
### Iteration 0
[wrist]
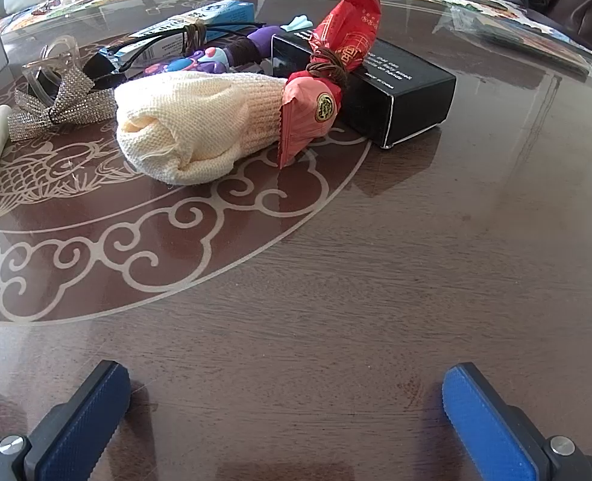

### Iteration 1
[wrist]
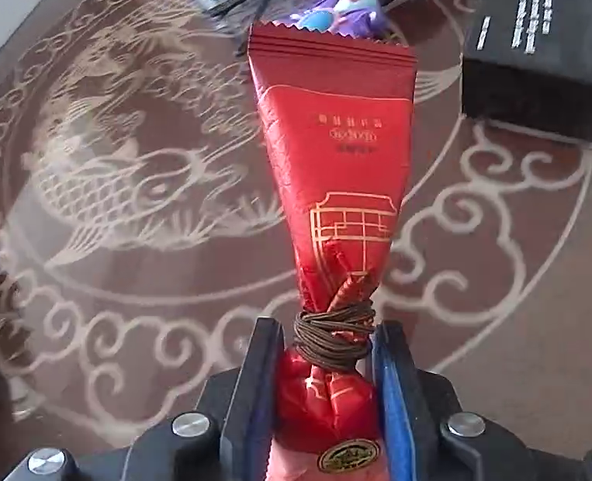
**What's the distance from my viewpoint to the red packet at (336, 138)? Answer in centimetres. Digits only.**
10.0

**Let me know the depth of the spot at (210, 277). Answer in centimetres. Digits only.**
17.2

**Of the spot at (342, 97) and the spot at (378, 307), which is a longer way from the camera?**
spot at (378, 307)

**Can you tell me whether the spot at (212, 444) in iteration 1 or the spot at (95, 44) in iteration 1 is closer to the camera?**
spot at (212, 444) in iteration 1

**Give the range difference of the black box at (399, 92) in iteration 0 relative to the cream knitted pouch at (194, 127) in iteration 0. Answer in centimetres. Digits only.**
3.0

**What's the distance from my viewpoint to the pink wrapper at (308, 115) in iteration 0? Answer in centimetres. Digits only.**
15.0

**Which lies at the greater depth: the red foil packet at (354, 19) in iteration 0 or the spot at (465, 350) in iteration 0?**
red foil packet at (354, 19) in iteration 0

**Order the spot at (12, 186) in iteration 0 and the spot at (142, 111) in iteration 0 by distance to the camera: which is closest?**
spot at (142, 111) in iteration 0

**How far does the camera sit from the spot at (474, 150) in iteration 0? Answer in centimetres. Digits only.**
19.3

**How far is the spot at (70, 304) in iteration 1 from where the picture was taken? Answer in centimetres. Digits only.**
18.2

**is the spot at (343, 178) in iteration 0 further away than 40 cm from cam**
No.

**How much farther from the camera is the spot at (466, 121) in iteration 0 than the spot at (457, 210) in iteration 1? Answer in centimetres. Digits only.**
5.5

